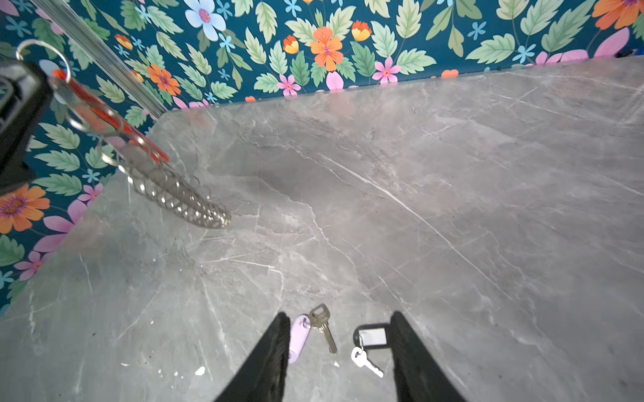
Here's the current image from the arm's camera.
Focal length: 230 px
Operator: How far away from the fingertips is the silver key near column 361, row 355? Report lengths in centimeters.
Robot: The fingertips are 2.4 centimeters from the silver key near column 361, row 355.
